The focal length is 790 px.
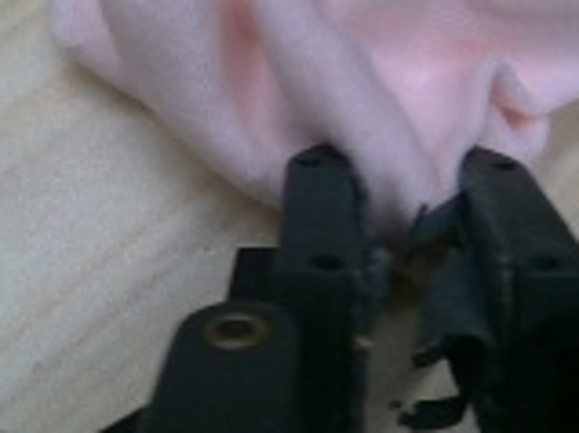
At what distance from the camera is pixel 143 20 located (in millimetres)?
90

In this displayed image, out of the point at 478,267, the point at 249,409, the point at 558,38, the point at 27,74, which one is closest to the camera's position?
the point at 249,409

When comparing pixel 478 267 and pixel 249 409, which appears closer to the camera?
pixel 249 409

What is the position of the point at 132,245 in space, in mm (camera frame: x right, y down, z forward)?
(-22, 4, 114)

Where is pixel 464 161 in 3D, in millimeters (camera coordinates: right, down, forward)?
(21, -6, 92)

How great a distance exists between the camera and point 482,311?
75mm

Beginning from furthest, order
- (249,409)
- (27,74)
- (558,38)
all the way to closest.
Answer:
1. (27,74)
2. (558,38)
3. (249,409)

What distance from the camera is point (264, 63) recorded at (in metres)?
0.095

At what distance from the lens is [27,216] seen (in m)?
0.115

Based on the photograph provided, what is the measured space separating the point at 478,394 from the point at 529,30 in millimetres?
50

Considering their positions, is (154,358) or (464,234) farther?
(154,358)

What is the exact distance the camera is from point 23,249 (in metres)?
0.113

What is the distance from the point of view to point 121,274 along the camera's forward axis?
0.112m

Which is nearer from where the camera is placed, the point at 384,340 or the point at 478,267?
the point at 478,267

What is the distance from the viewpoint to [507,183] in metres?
0.084

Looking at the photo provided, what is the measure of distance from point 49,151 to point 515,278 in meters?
0.076

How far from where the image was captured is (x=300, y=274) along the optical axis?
6.8 cm

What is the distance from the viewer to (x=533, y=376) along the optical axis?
69mm

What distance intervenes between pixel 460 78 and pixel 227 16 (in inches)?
1.22

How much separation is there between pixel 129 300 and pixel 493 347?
57 mm

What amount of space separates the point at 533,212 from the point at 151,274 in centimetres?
5.6

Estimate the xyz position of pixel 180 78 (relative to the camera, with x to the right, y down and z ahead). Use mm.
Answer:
(-13, -16, 91)
